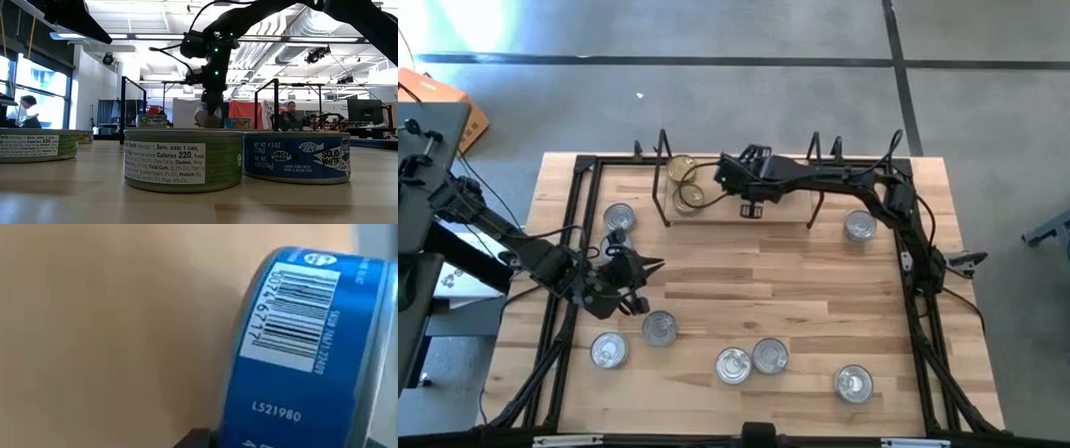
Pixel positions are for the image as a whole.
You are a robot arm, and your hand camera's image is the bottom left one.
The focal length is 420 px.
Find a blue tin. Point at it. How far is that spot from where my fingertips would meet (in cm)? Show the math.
Where the fingertips would meet: pixel (280, 446), depth ≈ 10.9 cm
Blue tin: pixel (315, 362), depth ≈ 8.2 cm
Forward = object depth − fingertip depth = 8.2 − 10.9 = -2.7 cm
Right of the fingertips ≈ 0.4 cm
Down from the fingertips ≈ -2.1 cm
Distance = √(forward² + right² + down²) = √((-2.7)² + 0.4² + (-2.1)²) = 3.4 cm
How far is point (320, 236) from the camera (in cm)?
17.6
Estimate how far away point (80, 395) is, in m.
0.129
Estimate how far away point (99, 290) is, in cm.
12.8
